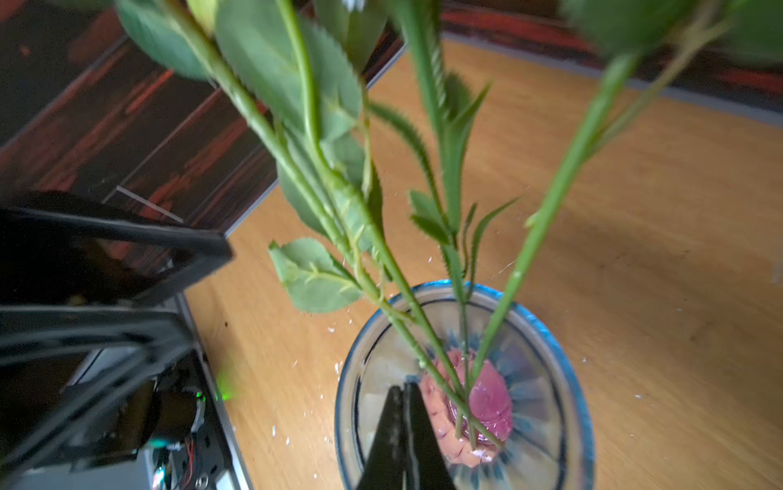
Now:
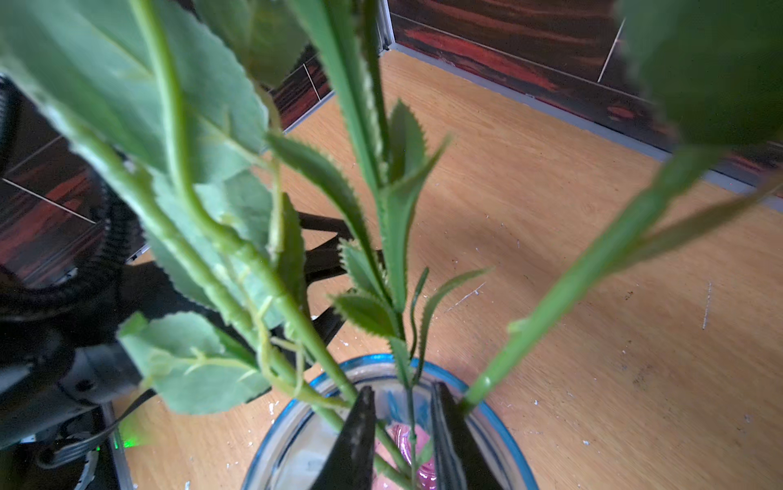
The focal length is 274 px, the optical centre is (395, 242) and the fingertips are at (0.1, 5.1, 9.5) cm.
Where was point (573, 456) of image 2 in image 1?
[627, 410]
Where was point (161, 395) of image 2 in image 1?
[289, 297]
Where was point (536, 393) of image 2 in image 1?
[585, 352]
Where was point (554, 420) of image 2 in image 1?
[602, 376]
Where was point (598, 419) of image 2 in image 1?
[651, 374]
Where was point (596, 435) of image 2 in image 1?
[649, 389]
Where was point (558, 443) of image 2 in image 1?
[608, 397]
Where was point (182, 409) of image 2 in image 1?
[303, 308]
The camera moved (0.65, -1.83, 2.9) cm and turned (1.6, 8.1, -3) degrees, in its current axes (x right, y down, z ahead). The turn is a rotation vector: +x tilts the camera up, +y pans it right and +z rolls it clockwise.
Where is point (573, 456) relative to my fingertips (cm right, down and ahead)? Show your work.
In image 1: (627, 410)
Lens distortion: small
Corrected for the turn = (627, 410) rotated by (-1.6, -8.1, 3) degrees = (562, 414)
Shift in y = 414 - 456 = -42 px
Pixels from centre = 414 - 242 = 172 px
Depth = (focal length * move down - pixels from centre * move ahead) / shift = (274 * (-1.83) - 172 * 2.9) / (-42) = (-501.42 - 498.8) / (-42) = -1000.22 / (-42) = 23.8 cm
Right of the camera: about 15.5 cm
Down from the camera: about 17.4 cm
Offset = (right, down, depth) - fingertips = (15.5, 17.4, 23.8) - (0.1, 5.1, 9.5) = (15.4, 12.3, 14.3) cm
If I closed now, would that point be between the fingertips? no
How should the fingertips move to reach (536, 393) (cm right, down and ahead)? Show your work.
In image 1: (585, 352)
Lens distortion: small, but non-square pixels can throw off triangulation
Depth by eye: about 27.2 cm
Right of the camera: about 14.0 cm
Down from the camera: about 14.0 cm
Offset = (right, down, depth) - fingertips = (14.0, 14.0, 27.2) - (0.1, 5.1, 9.5) = (13.9, 8.9, 17.7) cm
If I closed now, would that point be between the fingertips? no
